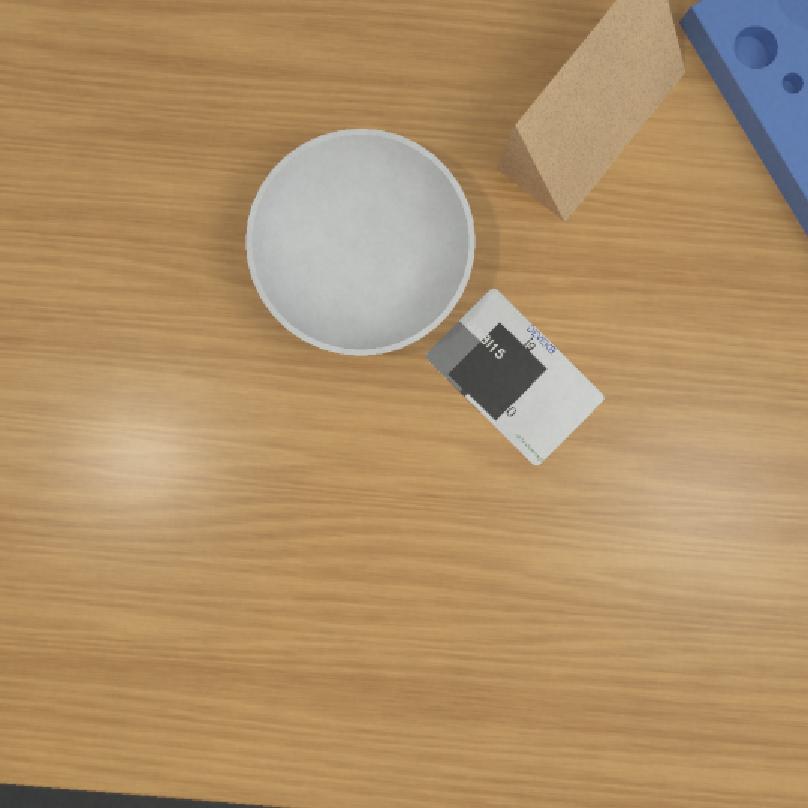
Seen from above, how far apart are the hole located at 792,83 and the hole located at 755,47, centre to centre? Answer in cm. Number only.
2.7

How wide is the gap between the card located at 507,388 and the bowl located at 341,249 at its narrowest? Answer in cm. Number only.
2.0

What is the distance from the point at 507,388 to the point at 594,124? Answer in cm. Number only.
14.4

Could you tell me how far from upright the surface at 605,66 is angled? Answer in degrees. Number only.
43

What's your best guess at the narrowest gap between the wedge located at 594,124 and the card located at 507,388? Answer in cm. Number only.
5.3

